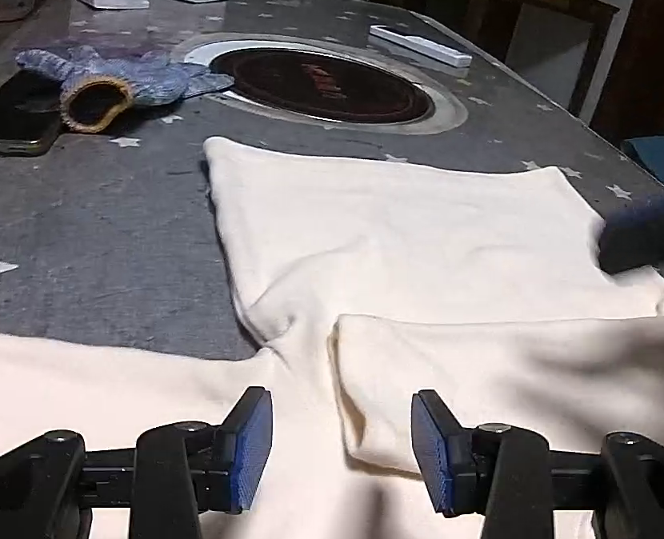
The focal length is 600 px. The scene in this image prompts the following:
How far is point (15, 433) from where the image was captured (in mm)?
185

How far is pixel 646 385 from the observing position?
0.255 metres

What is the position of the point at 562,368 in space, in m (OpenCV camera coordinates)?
(0.107, 0.046, 0.260)

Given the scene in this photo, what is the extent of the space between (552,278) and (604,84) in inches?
100.74

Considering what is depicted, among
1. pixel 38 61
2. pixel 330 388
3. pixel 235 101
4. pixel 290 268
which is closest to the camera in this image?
pixel 330 388

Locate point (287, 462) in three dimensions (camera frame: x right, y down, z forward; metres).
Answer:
(-0.015, 0.066, 0.196)

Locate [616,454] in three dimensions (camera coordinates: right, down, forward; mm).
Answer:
(45, 30, 84)

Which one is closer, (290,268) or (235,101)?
(290,268)

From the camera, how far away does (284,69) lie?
627 mm

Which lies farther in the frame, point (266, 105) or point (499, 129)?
point (499, 129)

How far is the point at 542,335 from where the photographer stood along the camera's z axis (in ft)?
0.908

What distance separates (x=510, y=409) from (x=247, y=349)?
113mm

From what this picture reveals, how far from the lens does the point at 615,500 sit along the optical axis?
73 mm

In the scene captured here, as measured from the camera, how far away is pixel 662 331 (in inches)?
11.23

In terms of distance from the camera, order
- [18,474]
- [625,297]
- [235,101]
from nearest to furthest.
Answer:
[18,474]
[625,297]
[235,101]

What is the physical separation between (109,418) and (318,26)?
75.7 centimetres

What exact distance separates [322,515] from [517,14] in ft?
11.181

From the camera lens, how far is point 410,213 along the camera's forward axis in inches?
14.61

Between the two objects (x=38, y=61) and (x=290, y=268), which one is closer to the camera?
(x=290, y=268)

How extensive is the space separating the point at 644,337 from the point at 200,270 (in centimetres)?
23.2

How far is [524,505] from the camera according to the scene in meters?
0.076

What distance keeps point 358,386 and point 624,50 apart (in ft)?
8.788

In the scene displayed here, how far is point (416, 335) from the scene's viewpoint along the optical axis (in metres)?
0.254
